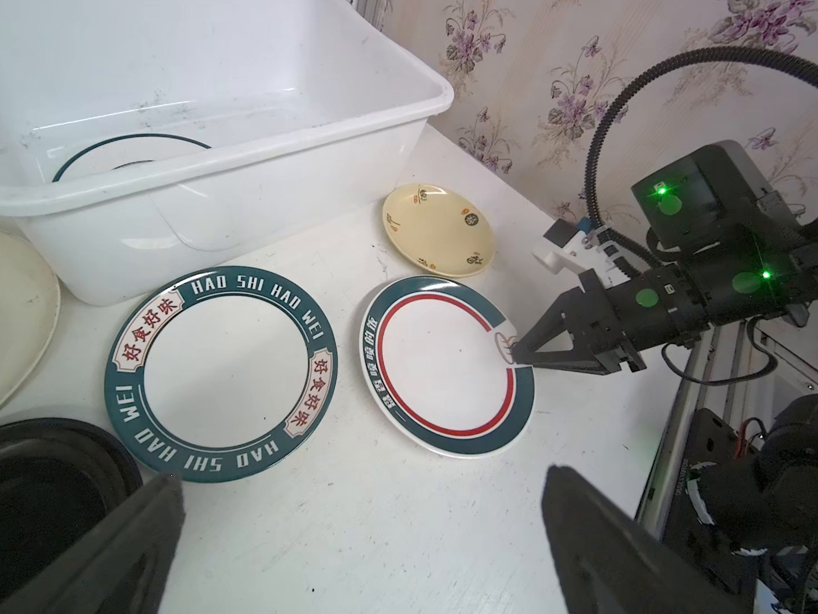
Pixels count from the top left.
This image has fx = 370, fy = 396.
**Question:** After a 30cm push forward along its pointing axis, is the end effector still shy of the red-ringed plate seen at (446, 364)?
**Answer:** No

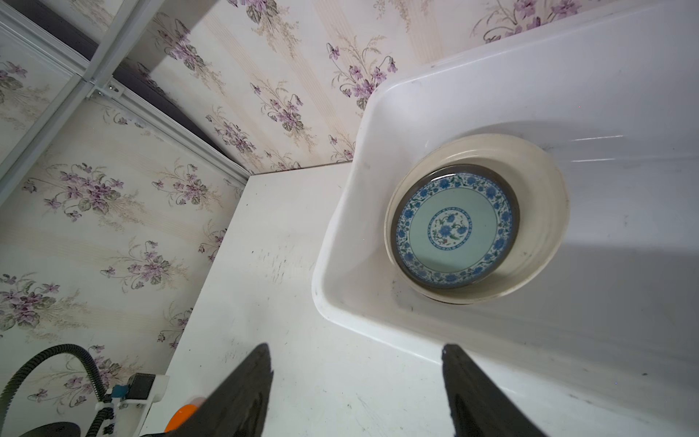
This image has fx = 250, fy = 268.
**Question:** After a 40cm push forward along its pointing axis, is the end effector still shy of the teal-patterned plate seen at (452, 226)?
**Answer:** No

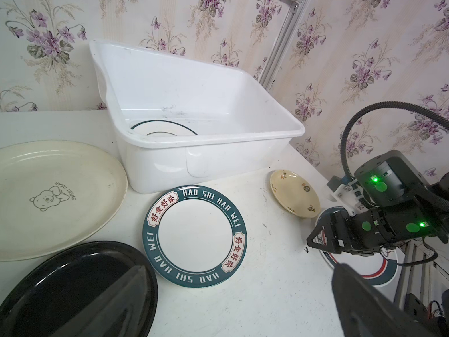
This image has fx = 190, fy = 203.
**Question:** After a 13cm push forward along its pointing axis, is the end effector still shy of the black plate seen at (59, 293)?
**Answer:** No

